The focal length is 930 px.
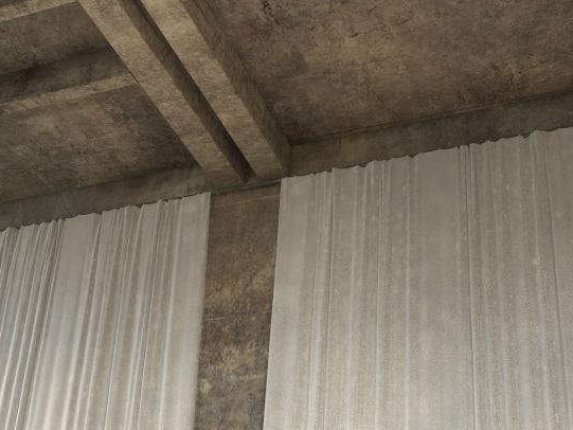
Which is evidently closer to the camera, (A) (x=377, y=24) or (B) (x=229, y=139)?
(A) (x=377, y=24)

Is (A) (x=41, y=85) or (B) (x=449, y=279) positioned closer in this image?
(B) (x=449, y=279)

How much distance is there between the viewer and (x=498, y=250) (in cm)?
1128

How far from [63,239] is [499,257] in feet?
21.6

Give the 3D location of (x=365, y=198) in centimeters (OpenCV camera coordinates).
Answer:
(105, -21, 1239)

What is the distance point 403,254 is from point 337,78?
97.7 inches

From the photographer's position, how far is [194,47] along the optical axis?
11263mm

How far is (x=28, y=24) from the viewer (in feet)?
38.9

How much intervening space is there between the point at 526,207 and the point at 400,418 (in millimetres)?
3072

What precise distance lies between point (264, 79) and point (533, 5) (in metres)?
3.47

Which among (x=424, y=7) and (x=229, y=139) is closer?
(x=424, y=7)

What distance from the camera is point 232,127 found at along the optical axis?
1248 cm

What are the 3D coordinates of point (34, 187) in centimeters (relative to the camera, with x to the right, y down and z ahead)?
(-399, -42, 1484)

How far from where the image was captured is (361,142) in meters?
13.2

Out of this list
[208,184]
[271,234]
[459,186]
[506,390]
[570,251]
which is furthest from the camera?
[208,184]

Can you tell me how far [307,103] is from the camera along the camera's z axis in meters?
12.8

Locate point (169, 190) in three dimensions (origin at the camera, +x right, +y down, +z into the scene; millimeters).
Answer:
(-1744, -361, 14036)

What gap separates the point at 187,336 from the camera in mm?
12256

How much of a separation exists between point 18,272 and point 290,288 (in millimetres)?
4536

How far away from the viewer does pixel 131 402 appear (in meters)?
12.0

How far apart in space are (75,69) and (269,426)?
5166 mm

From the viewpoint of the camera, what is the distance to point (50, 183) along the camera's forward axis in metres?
14.7

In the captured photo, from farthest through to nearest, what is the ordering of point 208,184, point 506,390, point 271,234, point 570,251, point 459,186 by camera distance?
point 208,184
point 271,234
point 459,186
point 570,251
point 506,390
